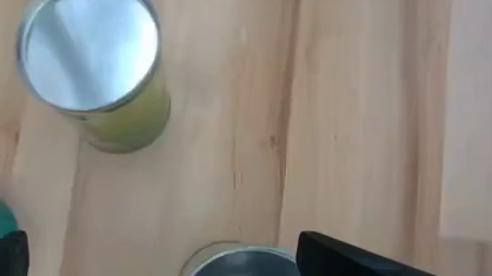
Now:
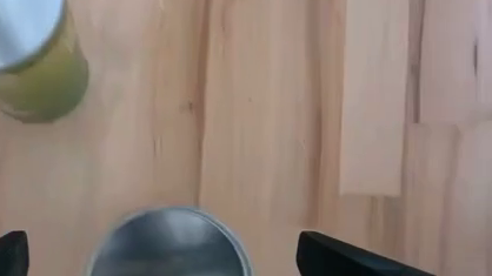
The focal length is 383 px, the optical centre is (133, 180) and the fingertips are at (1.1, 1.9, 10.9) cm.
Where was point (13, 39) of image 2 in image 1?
[109, 82]
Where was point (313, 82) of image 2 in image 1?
[409, 119]
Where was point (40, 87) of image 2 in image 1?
[128, 123]
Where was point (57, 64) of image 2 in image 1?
[145, 103]
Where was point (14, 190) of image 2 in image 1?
[96, 215]
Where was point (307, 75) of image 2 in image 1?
[402, 112]
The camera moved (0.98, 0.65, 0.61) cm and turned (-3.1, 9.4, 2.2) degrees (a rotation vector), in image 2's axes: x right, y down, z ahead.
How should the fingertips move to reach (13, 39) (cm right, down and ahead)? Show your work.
Match in image 1: (109, 82)
Lens distortion: small
With the camera's turn undone = (109, 82) rotated by (3.1, -9.4, -2.2) degrees = (39, 59)
Disparity in x = 39 − 13 = 26 px
Pixels from centre = 39 − 133 = -94 px
Depth = (focal length × move right − pixels from centre × move ahead) / disparity = (383 × 0.98 − (-94) × 0.61) / 26 = (375.34 − (-57.34)) / 26 = 432.68 / 26 = 16.6 cm
Right of the camera = (x − centre x) × depth / focal length = (13 − 133) × 16.6 / 383 = -5.2 cm
Down from the camera = (y − centre y) × depth / focal length = (39 − 180) × 16.6 / 383 = -6.1 cm
From the fingertips = (right, down, depth) − fingertips = (-5.2, -6.1, 16.6) − (1.1, 1.9, 10.9) = (-6.3, -8.0, 5.7) cm
Between the fingers? no
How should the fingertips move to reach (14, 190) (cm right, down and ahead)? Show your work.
Match in image 1: (96, 215)
Lens distortion: small
With the camera's turn undone = (96, 215) rotated by (3.1, -9.4, -2.2) degrees = (32, 198)
Disparity in x = 32 − 14 = 18 px
Pixels from centre = 32 − 133 = -101 px
Depth = (focal length × move right − pixels from centre × move ahead) / disparity = (383 × 0.98 − (-101) × 0.61) / 18 = (375.34 − (-61.61)) / 18 = 436.95 / 18 = 24.3 cm
Right of the camera = (x − centre x) × depth / focal length = (14 − 133) × 24.3 / 383 = -7.6 cm
Down from the camera = (y − centre y) × depth / focal length = (190 − 180) × 24.3 / 383 = 0.6 cm
From the fingertips = (right, down, depth) − fingertips = (-7.6, 0.6, 24.3) − (1.1, 1.9, 10.9) = (-8.7, -1.3, 13.4) cm
Between the fingers? no
